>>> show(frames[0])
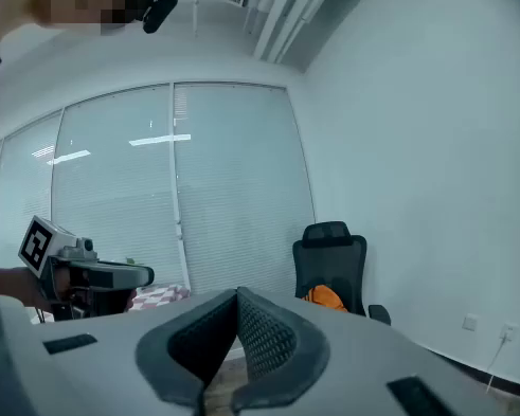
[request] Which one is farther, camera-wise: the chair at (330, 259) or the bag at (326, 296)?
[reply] The chair
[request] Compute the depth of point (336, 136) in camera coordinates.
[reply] 125.2 cm
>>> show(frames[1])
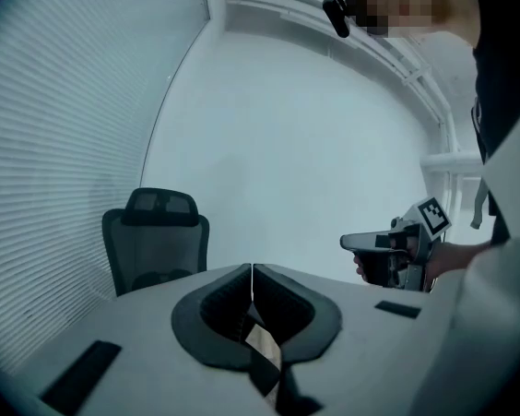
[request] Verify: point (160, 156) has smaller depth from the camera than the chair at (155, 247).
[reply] No
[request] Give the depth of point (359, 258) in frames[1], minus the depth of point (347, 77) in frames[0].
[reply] -81.8 cm
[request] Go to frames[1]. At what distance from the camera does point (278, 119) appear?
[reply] 87.9 cm
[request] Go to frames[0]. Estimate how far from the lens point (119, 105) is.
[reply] 90.1 cm
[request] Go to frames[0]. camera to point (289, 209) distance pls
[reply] 128.0 cm
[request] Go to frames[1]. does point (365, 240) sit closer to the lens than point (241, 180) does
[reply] Yes
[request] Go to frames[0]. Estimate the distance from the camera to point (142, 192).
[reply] 93.0 cm
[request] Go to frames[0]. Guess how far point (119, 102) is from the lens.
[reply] 90.1 cm
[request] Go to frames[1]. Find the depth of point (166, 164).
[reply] 71.4 cm
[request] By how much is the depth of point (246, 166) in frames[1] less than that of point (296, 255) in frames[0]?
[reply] 30.2 cm
